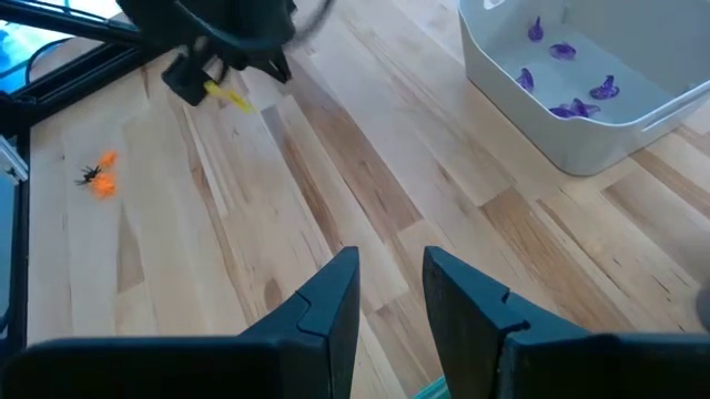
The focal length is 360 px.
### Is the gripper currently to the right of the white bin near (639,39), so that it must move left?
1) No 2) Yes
1

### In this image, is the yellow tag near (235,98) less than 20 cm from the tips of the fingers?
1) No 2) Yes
1

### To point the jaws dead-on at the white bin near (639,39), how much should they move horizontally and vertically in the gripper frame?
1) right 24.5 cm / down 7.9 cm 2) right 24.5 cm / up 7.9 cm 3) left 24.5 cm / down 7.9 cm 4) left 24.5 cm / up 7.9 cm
2

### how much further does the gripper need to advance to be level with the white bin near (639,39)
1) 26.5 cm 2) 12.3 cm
1

